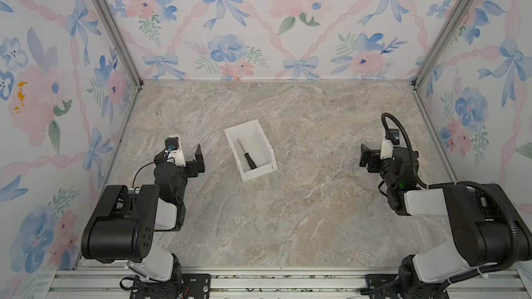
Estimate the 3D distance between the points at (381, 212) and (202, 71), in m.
0.841
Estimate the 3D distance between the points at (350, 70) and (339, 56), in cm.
9.4
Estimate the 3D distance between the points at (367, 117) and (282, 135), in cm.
33.3
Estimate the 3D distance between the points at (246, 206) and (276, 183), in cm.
12.0
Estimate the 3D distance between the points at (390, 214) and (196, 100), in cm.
78.8
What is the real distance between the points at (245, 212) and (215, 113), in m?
0.401
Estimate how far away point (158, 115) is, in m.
1.119
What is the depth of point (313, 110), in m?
1.135
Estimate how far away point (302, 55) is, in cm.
116.4
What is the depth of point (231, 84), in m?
1.222
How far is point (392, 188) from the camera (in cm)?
75.0
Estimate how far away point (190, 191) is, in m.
0.929
